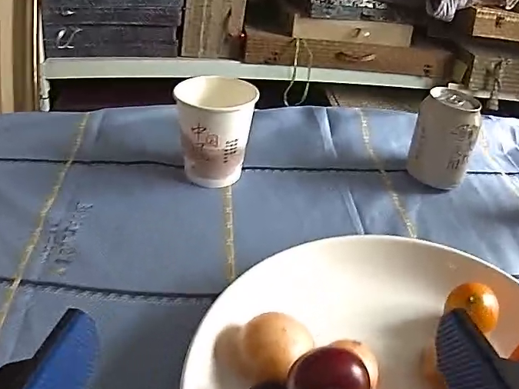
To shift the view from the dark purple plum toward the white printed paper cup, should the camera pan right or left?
left
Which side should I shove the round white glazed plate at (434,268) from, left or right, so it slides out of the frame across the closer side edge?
left
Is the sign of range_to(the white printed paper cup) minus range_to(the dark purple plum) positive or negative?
positive
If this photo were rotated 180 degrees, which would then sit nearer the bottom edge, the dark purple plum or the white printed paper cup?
the white printed paper cup
